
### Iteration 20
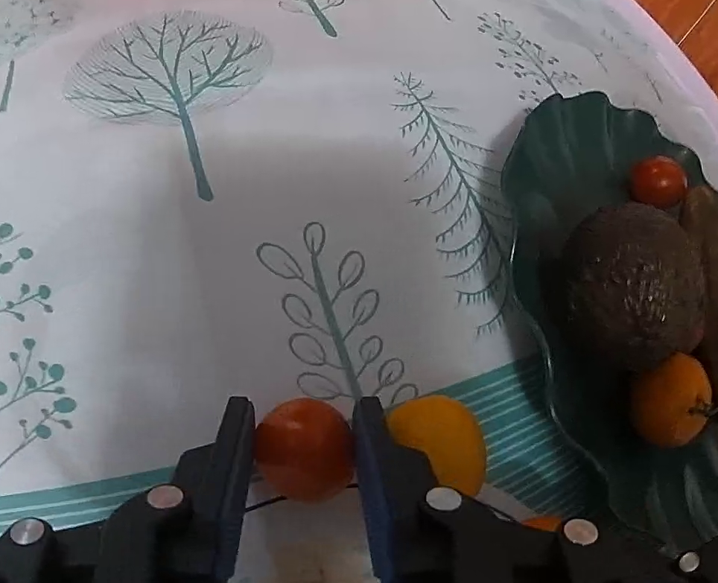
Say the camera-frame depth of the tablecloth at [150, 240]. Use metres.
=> 0.146 metres
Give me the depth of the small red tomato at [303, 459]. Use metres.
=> 0.110 metres
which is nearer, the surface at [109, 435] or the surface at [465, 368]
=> The surface at [109, 435]
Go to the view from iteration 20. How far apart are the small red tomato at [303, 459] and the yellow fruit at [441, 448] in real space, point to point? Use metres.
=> 0.037 metres
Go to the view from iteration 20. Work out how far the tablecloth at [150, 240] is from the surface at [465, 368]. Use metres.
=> 0.120 metres

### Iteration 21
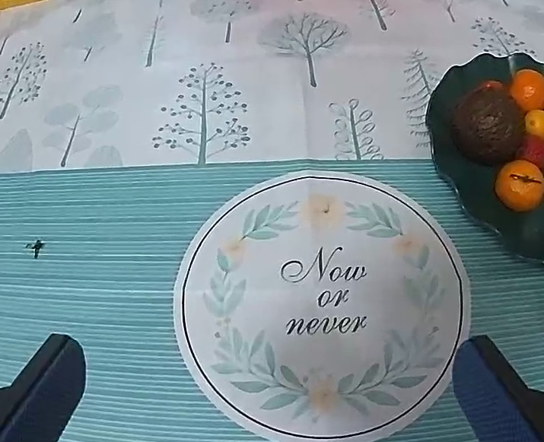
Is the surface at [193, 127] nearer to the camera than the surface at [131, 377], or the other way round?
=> The surface at [131, 377]
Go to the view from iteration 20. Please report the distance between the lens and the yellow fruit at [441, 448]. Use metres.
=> 0.118 metres
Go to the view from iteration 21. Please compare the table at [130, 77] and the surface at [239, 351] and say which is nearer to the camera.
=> The surface at [239, 351]
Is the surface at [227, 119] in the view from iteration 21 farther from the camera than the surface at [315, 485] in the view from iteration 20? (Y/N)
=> Y
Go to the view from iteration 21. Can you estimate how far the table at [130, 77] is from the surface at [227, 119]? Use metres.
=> 0.123 metres
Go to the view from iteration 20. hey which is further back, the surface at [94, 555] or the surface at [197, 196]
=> The surface at [197, 196]
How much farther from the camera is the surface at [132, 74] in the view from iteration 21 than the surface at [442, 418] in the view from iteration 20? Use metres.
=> 0.321 metres
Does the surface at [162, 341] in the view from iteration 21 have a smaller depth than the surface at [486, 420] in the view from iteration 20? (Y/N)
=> N
